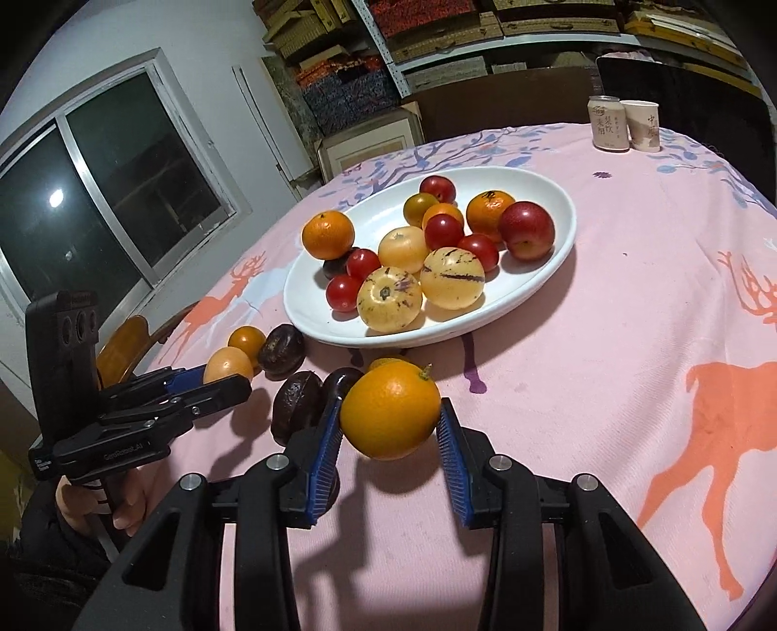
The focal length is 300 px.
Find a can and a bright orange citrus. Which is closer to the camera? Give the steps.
Can: at (606, 124), depth ≈ 27.8 cm
Bright orange citrus: at (391, 410), depth ≈ 10.5 cm
Comparison: 10.5 < 27.8
Closer: bright orange citrus
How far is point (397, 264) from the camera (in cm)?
22.3
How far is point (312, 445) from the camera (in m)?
0.089
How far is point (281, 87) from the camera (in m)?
1.210
